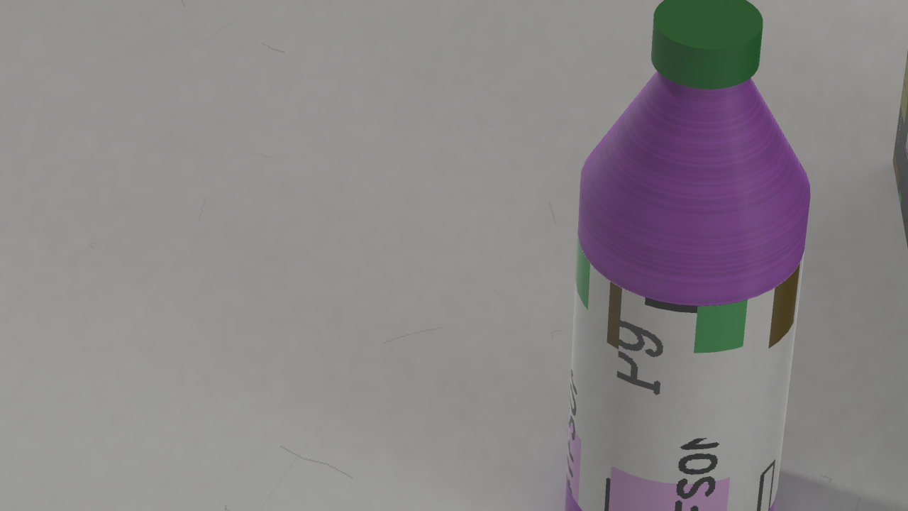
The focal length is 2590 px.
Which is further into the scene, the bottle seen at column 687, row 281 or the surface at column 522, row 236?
surface at column 522, row 236
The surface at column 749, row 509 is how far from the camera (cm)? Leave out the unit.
78.9
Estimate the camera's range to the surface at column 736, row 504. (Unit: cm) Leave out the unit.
78.4
